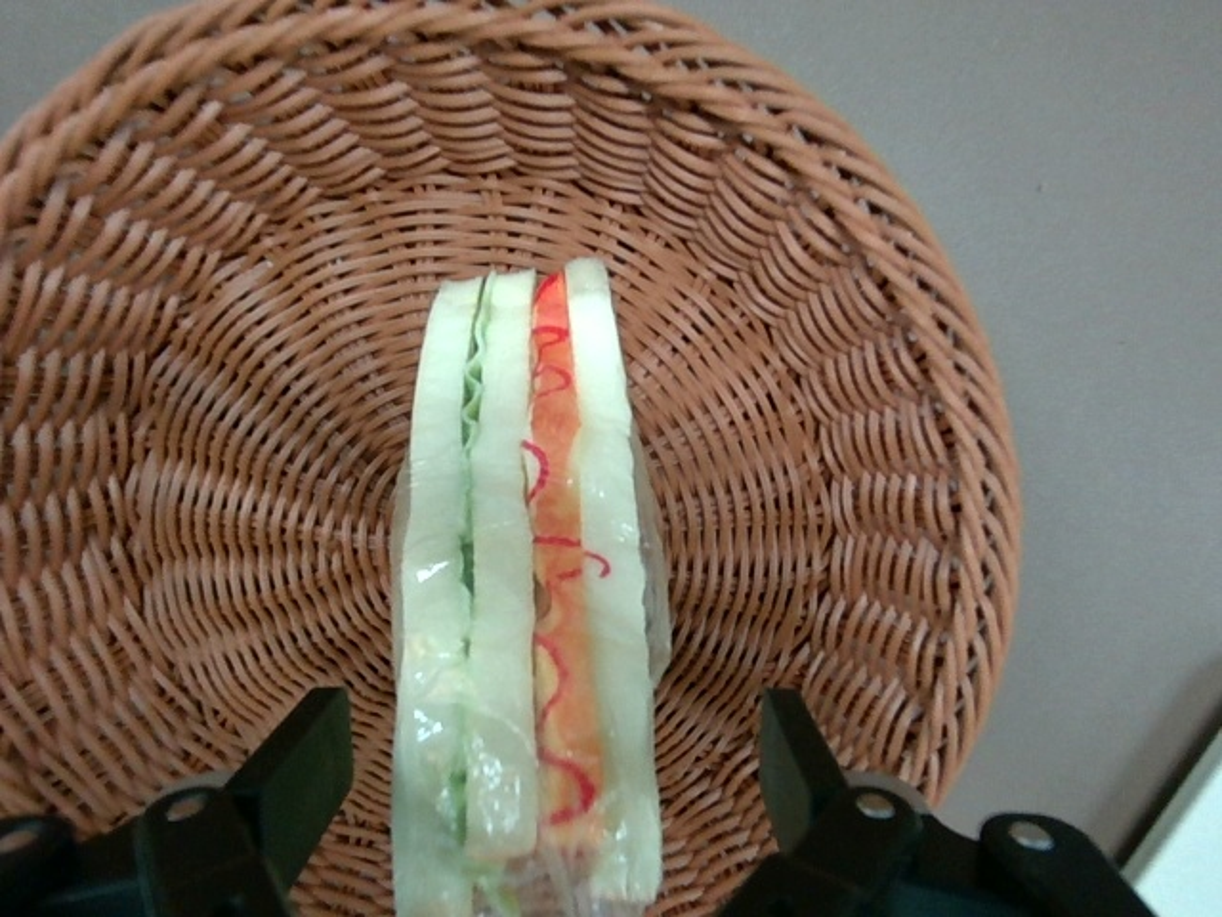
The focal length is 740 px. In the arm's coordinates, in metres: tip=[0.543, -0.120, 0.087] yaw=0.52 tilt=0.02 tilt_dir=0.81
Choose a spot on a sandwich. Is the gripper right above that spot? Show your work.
Sandwich: pixel (526, 612)
Going straight down, the gripper lands at: (561, 705)
Gap right in the picture ~ -0.006 m
Gap up in the picture ~ 0.026 m
Picture right, in the arm's axes = (cos(yaw), sin(yaw)) = (cos(0.52), sin(0.52)) = (0.868, 0.497)
Picture up, in the arm's axes = (-sin(yaw), cos(yaw)) = (-0.497, 0.868)
Move = gap right * picture right + gap up * picture up = -0.006 * (0.868, 0.497) + 0.026 * (-0.497, 0.868) = (-0.018, 0.020) m
Target = tip + move = (0.543, -0.120) + (-0.018, 0.020) = (0.525, -0.100) m
Distance to move = sqrt((-0.018)**2 + 0.020**2) = 0.027 m
Lined up (within 0.02 m)? 0.027 >= 0.02, so no
